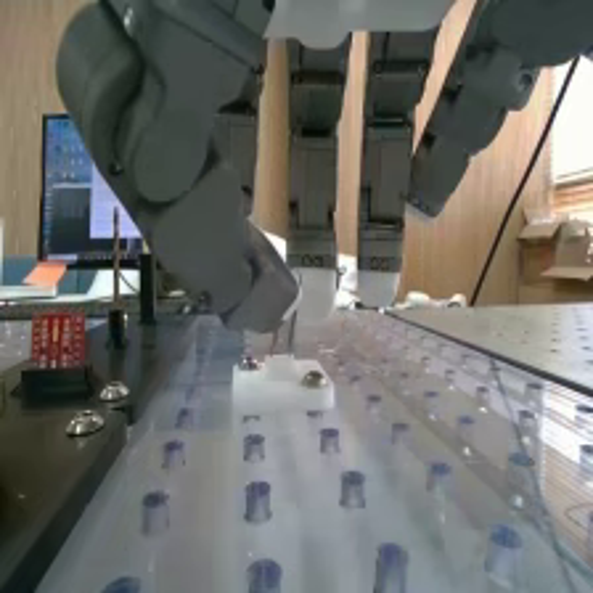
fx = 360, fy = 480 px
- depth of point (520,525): 7.9 cm
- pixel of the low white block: (284,387)
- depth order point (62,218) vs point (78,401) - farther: Point (62,218)
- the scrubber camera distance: Not visible
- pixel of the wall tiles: Can't see any wall tiles
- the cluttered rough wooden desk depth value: Not in frame
